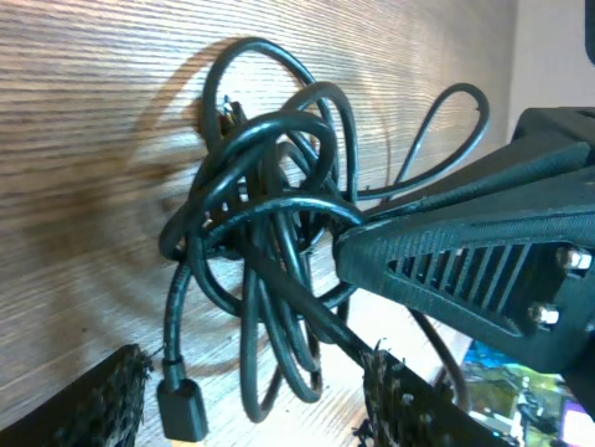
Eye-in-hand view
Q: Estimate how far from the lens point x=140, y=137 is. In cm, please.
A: 14.2 centimeters
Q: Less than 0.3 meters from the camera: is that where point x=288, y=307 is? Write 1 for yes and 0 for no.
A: 1
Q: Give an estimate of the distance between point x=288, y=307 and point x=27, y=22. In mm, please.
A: 113 millimeters
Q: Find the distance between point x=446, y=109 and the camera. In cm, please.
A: 46.2 centimeters
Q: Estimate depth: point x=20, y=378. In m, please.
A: 0.115 meters
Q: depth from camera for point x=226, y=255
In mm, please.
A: 129 millimeters
